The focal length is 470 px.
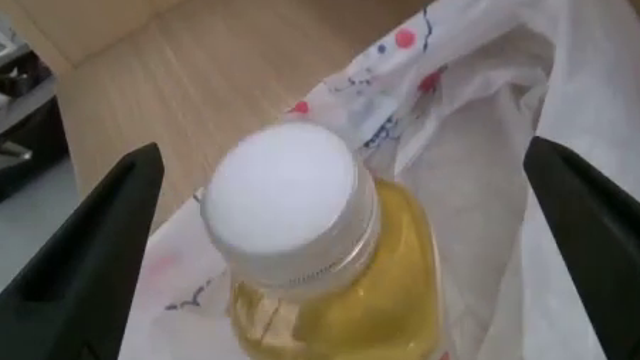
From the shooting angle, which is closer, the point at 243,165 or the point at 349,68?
the point at 243,165

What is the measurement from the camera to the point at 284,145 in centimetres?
11.8

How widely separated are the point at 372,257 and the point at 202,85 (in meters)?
0.352

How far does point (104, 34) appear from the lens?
0.517 m

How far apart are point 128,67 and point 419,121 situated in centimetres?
33.1

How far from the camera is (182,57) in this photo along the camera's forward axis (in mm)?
472

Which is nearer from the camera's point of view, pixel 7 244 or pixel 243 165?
pixel 243 165

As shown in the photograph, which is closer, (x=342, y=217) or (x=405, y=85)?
(x=342, y=217)

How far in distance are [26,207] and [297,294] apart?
1.487 meters

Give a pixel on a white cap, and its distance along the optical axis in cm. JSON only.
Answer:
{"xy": [284, 196], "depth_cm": 11.0}

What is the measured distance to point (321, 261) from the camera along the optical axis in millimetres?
108

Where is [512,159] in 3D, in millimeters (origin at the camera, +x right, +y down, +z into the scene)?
(111, -12, 272)

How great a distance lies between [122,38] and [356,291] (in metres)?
0.514

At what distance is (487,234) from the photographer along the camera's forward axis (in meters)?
0.255

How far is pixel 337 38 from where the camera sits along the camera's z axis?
420 millimetres

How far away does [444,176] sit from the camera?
0.288 m

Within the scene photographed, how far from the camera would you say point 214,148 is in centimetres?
37.4

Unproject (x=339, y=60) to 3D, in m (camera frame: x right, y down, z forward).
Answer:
(0.017, -0.103, 0.400)
